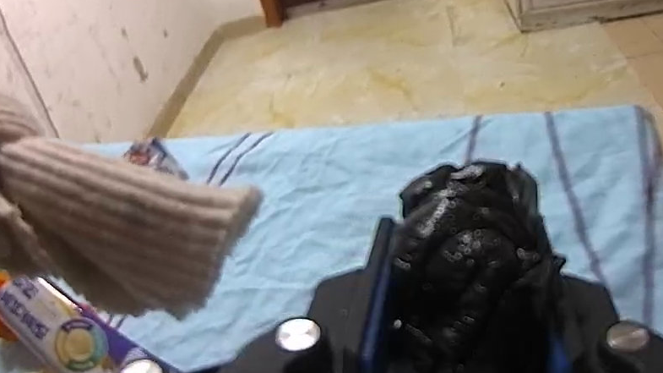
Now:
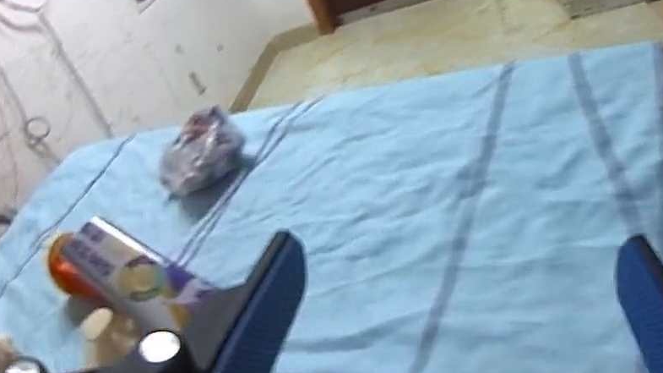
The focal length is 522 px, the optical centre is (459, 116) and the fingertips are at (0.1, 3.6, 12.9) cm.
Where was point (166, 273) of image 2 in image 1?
[104, 341]
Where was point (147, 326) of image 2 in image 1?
out of view
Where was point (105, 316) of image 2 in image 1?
out of view
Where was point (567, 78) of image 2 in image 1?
[542, 143]
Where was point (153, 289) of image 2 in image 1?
[90, 359]
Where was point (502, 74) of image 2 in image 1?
[471, 131]
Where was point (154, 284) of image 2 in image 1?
[92, 353]
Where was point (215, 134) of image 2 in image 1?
[156, 167]
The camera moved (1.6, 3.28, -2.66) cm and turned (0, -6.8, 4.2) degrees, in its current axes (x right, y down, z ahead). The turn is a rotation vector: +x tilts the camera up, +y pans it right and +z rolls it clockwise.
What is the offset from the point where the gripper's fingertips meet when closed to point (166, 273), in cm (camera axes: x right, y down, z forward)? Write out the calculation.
Match in image 1: (104, 341)
Lens distortion: too large to triangulate
Depth ≈ 21.9 cm
Right of the camera ≈ -14.4 cm
Down from the camera ≈ 7.7 cm
From the fingertips = (right, down, depth) − fingertips = (-14.4, 7.7, 21.9) − (0.1, 3.6, 12.9) = (-14.5, 4.1, 9.0) cm
Between the fingers? no
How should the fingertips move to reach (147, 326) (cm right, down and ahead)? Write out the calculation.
Match in image 1: out of view, so can't triangulate
Depth ≈ 19.9 cm
Right of the camera ≈ -14.7 cm
Down from the camera ≈ 9.9 cm
From the fingertips = (right, down, depth) − fingertips = (-14.7, 9.9, 19.9) − (0.1, 3.6, 12.9) = (-14.8, 6.3, 7.0) cm
Between the fingers? no
